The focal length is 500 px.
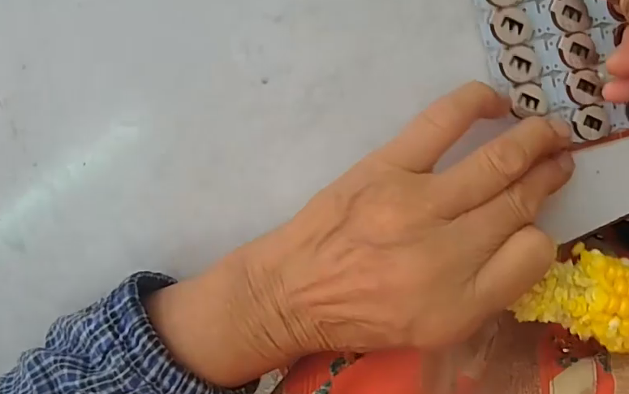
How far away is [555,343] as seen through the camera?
0.791ft

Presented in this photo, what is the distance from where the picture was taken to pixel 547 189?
0.195m

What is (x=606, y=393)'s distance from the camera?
197mm

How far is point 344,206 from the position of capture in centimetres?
19.4

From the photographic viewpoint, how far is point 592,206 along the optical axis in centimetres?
22.9

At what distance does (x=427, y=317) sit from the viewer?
176mm

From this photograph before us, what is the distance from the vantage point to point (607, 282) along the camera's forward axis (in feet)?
0.618
